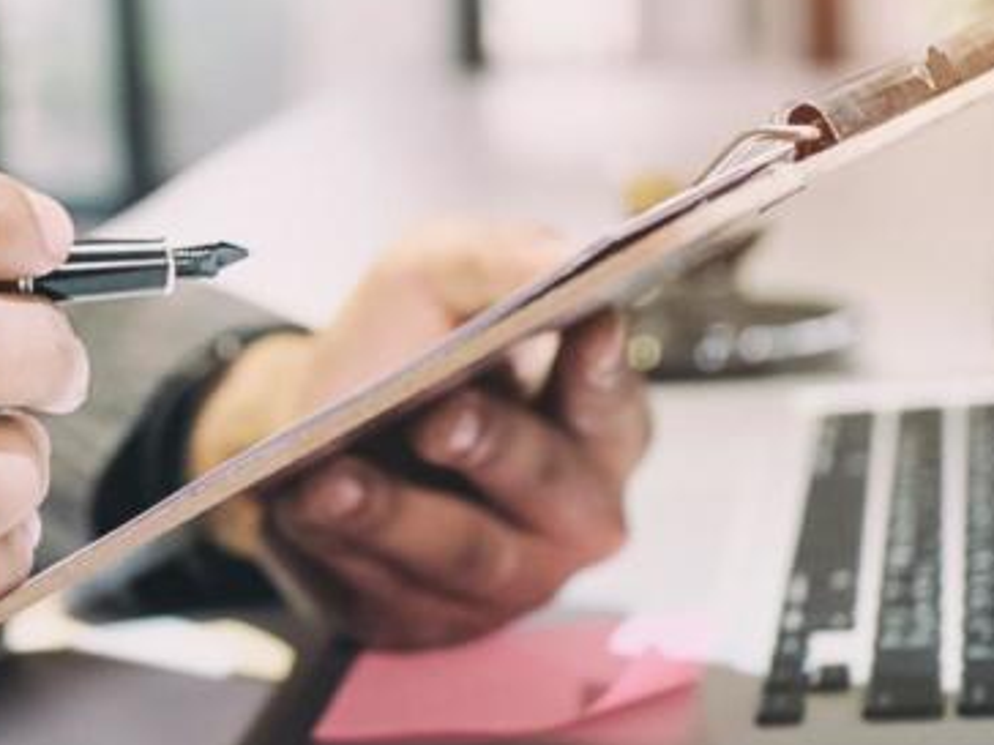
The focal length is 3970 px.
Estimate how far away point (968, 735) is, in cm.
65.6
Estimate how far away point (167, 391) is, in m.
0.844
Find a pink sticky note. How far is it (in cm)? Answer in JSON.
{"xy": [512, 680], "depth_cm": 73.6}
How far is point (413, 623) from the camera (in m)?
0.763
